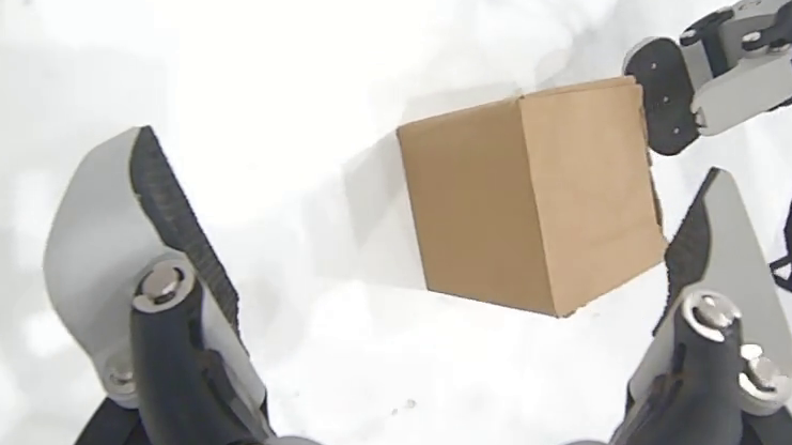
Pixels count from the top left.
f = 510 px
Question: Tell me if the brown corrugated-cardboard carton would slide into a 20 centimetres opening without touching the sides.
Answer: Yes

